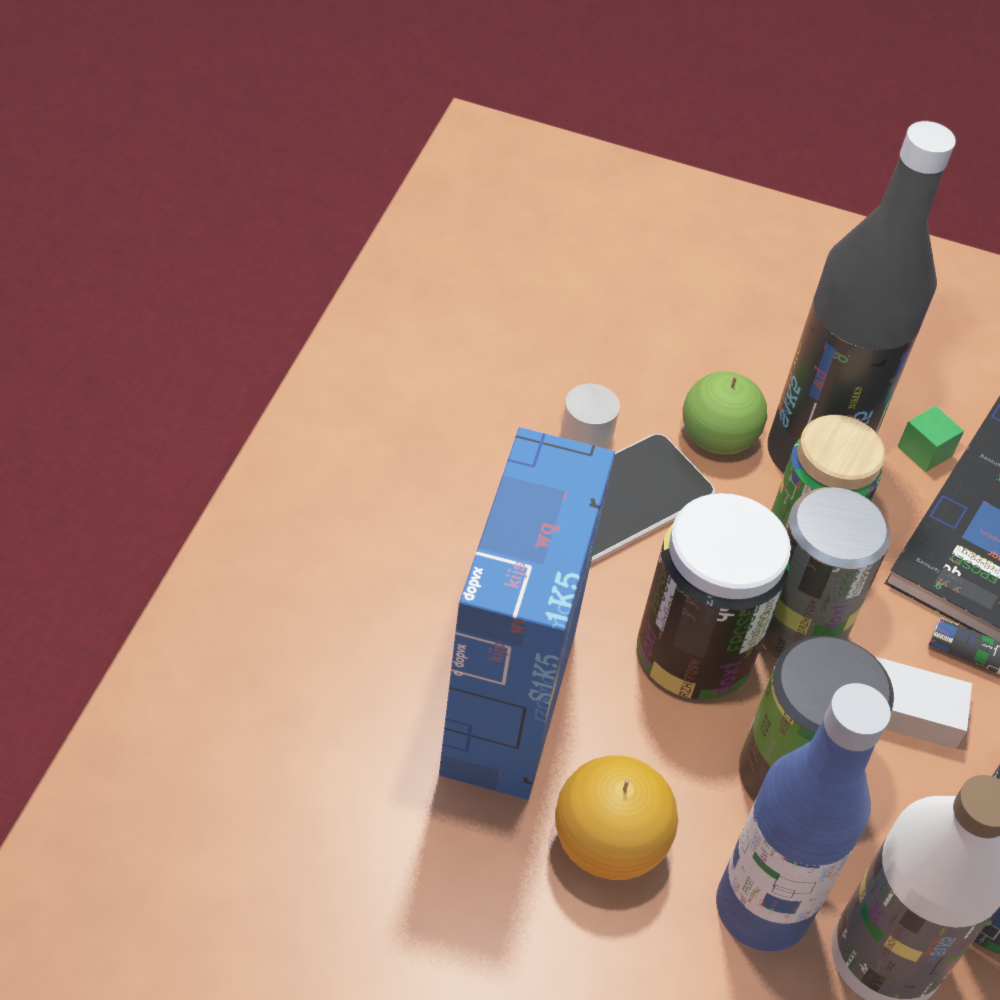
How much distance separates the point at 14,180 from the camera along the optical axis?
2509 millimetres

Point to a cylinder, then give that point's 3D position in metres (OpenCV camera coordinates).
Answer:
[590, 415], at (0.067, -0.063, 1.199)

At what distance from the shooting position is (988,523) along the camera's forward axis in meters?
1.189

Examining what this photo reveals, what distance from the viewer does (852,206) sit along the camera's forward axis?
104.20 inches

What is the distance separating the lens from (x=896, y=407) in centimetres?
127.9

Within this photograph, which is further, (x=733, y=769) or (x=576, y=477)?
(x=733, y=769)

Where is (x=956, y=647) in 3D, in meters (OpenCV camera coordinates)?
(0.315, 0.102, 1.119)

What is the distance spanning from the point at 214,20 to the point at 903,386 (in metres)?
1.876

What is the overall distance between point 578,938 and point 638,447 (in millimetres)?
392

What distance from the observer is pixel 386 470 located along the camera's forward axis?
46.95 inches

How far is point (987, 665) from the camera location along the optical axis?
111.6 cm

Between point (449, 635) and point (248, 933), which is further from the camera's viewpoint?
point (449, 635)

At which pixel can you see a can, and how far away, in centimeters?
(827, 566), 102.4 centimeters

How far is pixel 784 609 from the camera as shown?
1.076m

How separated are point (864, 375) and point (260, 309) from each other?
141.0cm

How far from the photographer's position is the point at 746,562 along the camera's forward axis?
3.287 ft

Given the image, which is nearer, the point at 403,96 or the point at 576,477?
the point at 576,477

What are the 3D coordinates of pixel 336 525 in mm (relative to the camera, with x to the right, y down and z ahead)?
(-117, 18, 1157)

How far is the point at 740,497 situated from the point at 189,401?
1362 mm
